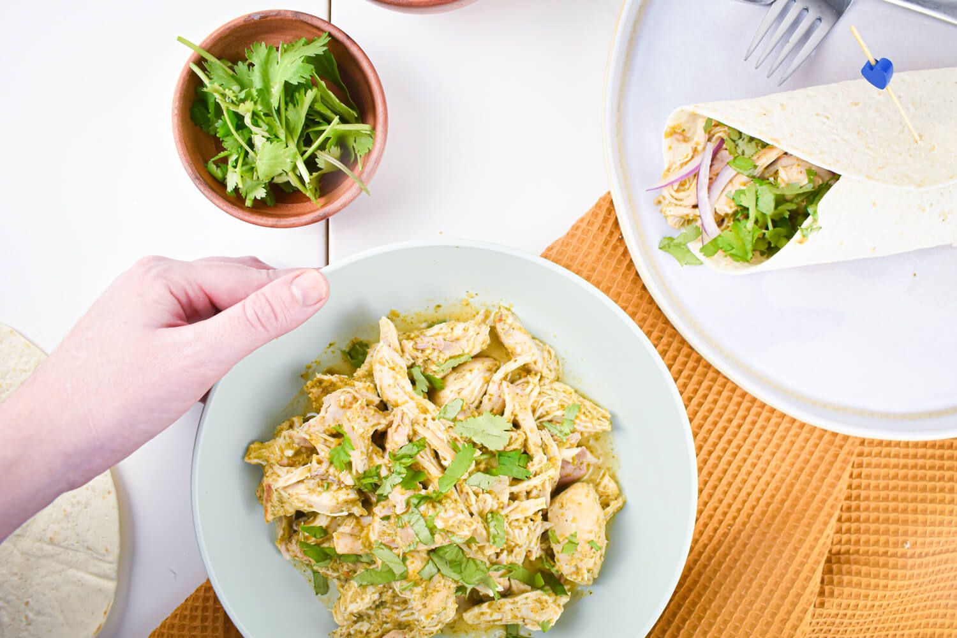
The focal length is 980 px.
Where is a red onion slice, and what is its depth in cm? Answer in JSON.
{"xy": [704, 195], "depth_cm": 40.5}
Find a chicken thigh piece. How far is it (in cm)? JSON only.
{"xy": [519, 610], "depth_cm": 40.5}
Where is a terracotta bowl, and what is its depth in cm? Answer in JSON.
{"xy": [206, 143], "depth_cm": 40.4}
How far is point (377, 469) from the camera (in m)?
0.40
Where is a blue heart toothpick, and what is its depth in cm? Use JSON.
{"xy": [882, 80], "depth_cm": 38.2}
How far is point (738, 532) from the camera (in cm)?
43.0
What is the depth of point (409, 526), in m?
0.39
